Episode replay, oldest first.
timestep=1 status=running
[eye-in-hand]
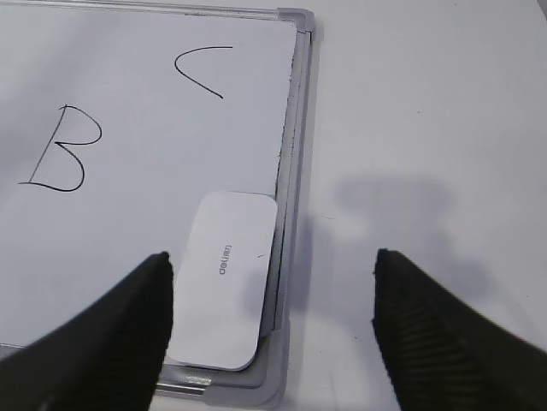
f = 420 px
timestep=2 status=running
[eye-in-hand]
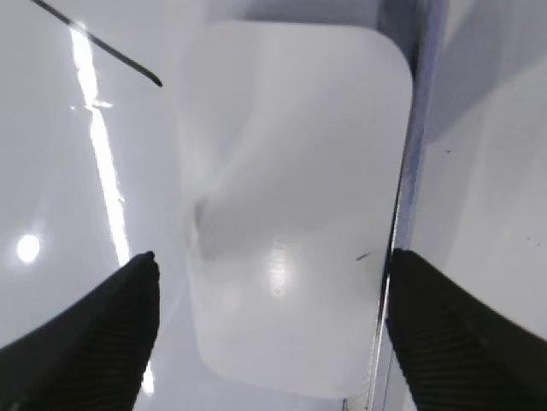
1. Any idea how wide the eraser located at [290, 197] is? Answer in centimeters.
Looks like 6.1 centimetres.
